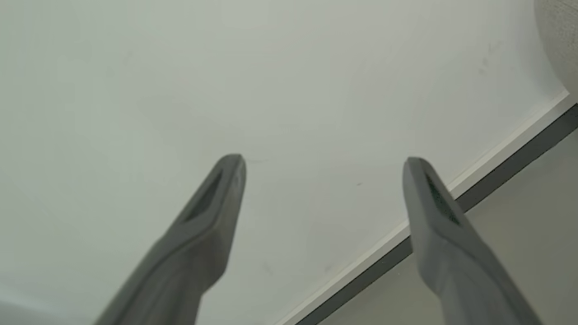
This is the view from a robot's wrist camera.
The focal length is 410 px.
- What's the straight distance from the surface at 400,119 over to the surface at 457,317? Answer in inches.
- Approximately 22.4 in
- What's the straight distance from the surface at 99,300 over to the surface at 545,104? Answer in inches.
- Approximately 37.7 in
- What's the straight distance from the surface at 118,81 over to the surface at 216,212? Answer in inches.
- Approximately 23.0 in
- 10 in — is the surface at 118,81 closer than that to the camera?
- Nope
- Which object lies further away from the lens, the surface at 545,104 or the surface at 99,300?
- The surface at 99,300
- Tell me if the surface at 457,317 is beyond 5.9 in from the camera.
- Nope
